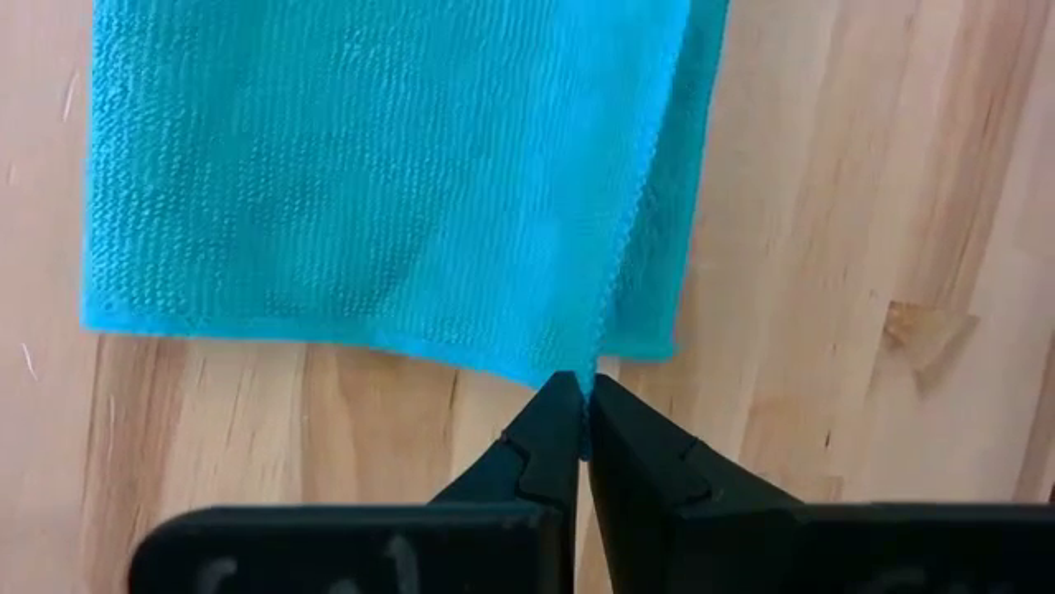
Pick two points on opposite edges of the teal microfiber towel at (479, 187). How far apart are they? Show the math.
Actual span ≈ 14.2 cm
Opposite edges: (89, 172), (694, 196)
Span in the image = √((694 − 89)² + (196 − 172)²) = 605 px
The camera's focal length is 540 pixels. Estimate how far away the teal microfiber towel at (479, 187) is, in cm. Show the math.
Depth = focal length × actual span ÷ span in the image = 540 × 14.2 ÷ 605 = 12.7 cm
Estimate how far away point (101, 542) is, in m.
0.128
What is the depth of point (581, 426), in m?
0.084
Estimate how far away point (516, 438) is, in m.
0.075
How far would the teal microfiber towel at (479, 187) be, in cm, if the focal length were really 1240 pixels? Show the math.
Depth = focal length × actual span ÷ span in the image = 1240 × 14.2 ÷ 605 = 29.1 cm
